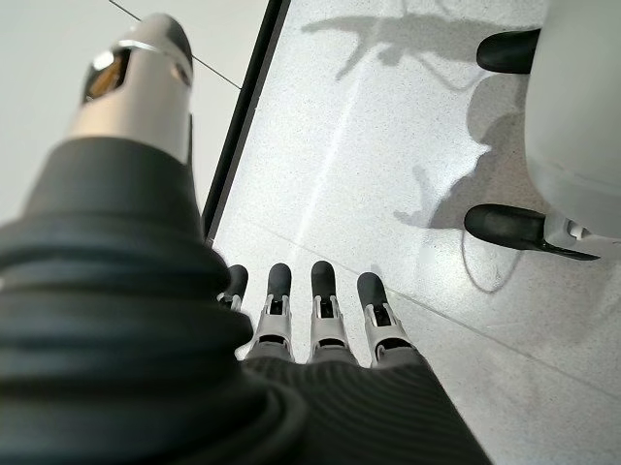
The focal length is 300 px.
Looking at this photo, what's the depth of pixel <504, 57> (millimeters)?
562mm.

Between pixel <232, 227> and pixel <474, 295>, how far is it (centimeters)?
56.3cm.

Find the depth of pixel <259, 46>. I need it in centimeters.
74.3cm.

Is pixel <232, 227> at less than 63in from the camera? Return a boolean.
True

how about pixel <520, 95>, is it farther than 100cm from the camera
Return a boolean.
False

